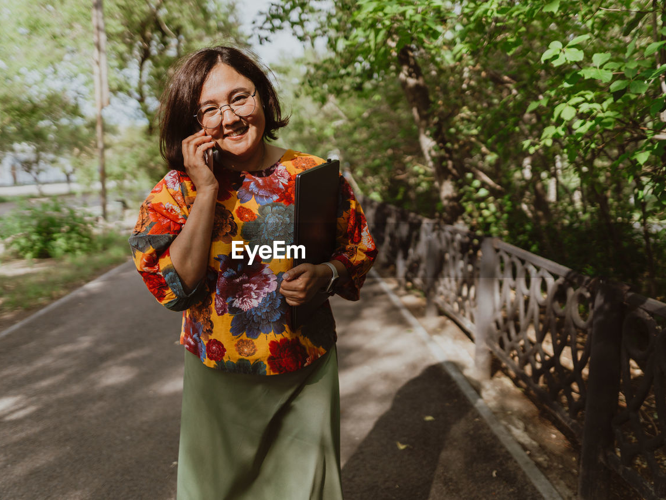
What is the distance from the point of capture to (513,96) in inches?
208

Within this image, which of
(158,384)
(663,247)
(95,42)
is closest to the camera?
(158,384)

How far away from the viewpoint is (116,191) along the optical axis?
22.0 m

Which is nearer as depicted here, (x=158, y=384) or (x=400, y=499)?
(x=400, y=499)

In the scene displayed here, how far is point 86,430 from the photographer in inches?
148

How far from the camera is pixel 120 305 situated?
7.34m

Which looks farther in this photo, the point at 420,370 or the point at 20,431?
the point at 420,370

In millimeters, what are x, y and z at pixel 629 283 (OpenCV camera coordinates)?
(3822, 429, 5891)

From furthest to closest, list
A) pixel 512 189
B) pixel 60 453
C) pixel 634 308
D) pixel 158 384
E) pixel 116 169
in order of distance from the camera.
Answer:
pixel 116 169 > pixel 512 189 > pixel 158 384 > pixel 60 453 > pixel 634 308

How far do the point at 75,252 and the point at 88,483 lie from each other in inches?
373

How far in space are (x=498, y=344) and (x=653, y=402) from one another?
55.0 inches

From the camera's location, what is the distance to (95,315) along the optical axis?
6.83 metres

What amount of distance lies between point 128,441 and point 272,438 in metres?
2.39

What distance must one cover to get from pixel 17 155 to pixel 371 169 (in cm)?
2724

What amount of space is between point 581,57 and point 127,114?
2032cm

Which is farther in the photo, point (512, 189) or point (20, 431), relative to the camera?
point (512, 189)

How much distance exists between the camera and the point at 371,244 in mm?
1954

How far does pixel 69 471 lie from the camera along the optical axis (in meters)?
3.24

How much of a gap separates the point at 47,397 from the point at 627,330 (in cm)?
488

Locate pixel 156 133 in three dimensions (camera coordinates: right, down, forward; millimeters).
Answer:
(-7249, -4751, 18438)

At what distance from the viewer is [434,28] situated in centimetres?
441

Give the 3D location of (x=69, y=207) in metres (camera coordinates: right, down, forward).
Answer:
(-7.09, -1.15, 12.07)

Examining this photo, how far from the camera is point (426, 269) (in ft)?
22.7
